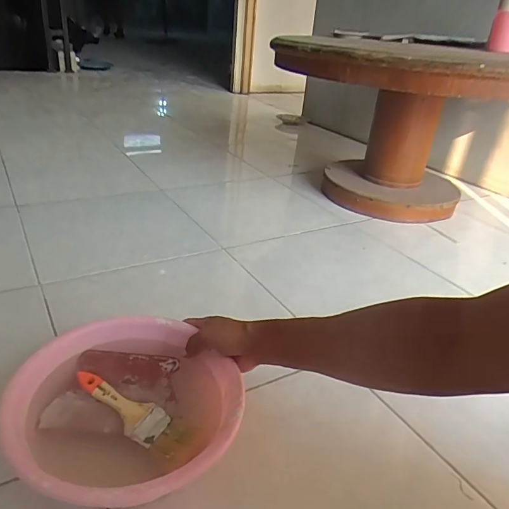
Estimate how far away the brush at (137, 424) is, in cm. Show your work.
Edges: (76, 377), (199, 452)
Physical size across the line of sight ≈ 17.5 cm
Apparent size = √((199 − 76)² + (452 − 377)²) = 144 px
Focal length ≈ 430 px
Distance from the camera = focal length × physical size / apparent size = 430 × 17.5 / 144 = 52.3 cm
